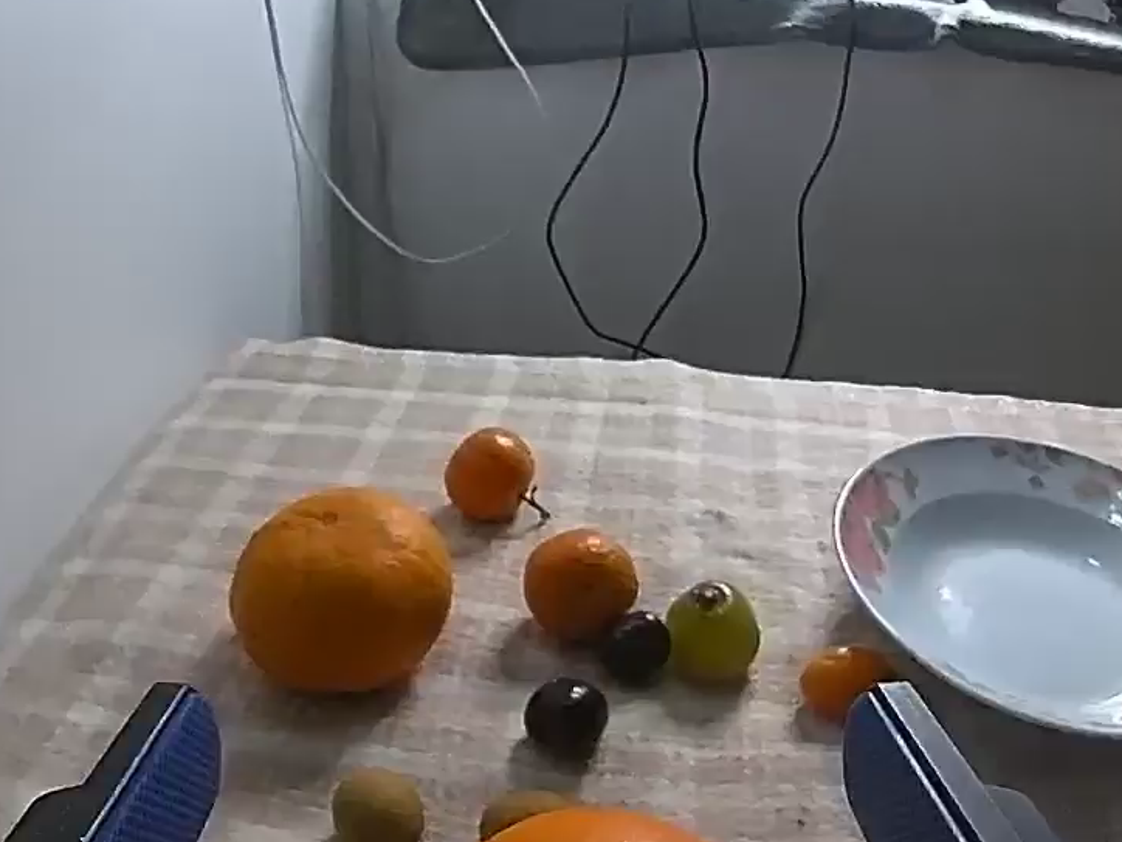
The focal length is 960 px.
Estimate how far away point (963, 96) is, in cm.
65.6
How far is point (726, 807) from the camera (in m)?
0.264
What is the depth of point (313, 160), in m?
0.652
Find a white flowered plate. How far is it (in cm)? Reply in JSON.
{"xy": [1045, 580], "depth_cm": 34.5}
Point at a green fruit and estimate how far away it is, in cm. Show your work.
Location: (718, 636)
Edge pixels: (709, 580), (718, 683)
Apparent span = √((718 - 709)² + (683 - 580)²) = 103 px
True span ≈ 3.5 cm
Depth = focal length · true span / apparent span = 960 · 3.5 / 103 = 32.6 cm
